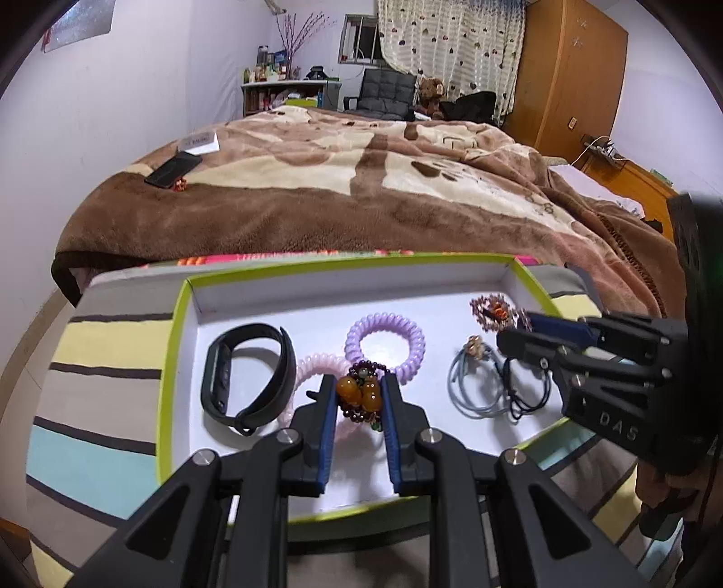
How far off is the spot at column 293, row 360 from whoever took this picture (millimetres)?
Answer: 148 mm.
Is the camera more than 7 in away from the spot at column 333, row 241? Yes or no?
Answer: yes
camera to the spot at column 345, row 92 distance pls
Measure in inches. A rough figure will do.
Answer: Maybe 73 in.
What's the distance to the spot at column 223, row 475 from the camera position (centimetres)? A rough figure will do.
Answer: Roughly 6 cm from the viewpoint.
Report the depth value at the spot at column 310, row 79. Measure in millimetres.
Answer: About 1639 mm from the camera.
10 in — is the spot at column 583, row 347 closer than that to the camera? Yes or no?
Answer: yes
